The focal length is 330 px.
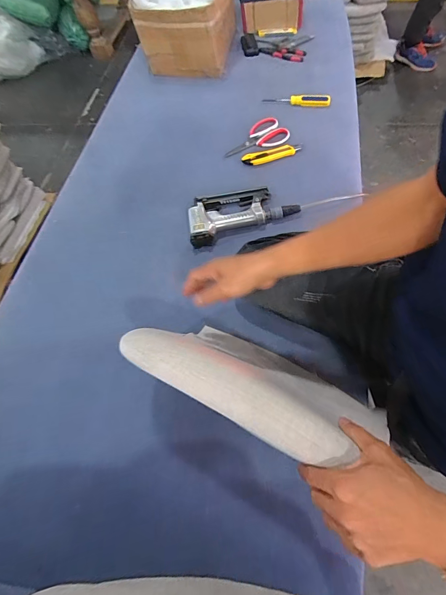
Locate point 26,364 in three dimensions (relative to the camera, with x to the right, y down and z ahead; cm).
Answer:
(-35.0, 10.9, 67.9)

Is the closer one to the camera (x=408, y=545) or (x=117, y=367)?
(x=408, y=545)

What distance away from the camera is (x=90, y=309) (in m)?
0.721

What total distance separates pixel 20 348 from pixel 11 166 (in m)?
1.276

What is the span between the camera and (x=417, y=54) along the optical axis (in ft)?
6.285

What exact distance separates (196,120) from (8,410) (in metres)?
0.809

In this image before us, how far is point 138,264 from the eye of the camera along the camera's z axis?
2.477 ft

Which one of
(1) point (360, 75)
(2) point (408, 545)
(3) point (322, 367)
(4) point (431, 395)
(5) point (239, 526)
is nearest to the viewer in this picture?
(2) point (408, 545)

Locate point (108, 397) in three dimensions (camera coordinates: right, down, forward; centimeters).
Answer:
(-19.2, 16.5, 64.4)

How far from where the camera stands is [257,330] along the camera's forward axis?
0.648 metres

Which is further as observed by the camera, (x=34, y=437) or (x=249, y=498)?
(x=34, y=437)

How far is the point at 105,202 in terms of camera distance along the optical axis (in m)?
0.825

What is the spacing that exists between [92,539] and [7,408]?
26.1 cm

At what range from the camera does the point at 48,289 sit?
754 mm

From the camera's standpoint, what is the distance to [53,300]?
2.423ft

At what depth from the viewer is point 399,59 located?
6.228ft

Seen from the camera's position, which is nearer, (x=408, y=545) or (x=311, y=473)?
(x=408, y=545)

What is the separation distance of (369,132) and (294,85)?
128.7cm

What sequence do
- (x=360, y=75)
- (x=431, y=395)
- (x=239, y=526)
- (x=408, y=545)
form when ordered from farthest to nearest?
1. (x=360, y=75)
2. (x=239, y=526)
3. (x=431, y=395)
4. (x=408, y=545)

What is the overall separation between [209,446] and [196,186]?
0.560m

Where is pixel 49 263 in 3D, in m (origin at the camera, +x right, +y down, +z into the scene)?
(-0.374, -0.091, 0.787)

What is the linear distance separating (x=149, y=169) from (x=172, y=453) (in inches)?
26.26

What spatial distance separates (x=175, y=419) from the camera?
2.015 feet
